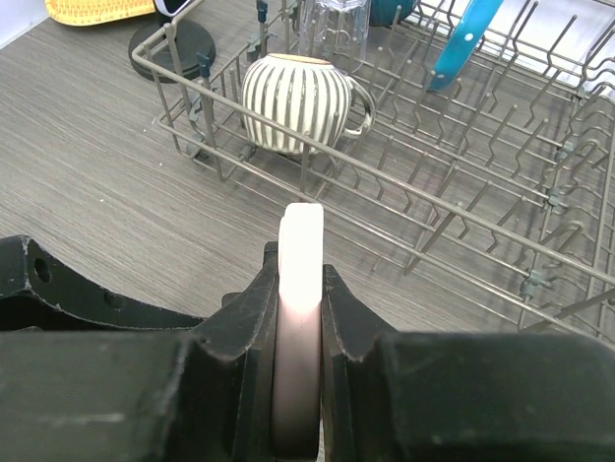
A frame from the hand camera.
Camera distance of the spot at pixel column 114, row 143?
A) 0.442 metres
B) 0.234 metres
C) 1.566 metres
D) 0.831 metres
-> A)
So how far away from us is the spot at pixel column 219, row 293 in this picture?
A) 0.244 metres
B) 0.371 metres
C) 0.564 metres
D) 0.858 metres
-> B)
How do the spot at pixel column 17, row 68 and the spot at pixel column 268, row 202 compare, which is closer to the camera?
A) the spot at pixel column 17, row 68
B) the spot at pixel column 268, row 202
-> B)
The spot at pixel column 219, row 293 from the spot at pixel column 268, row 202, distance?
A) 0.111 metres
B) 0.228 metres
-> A)
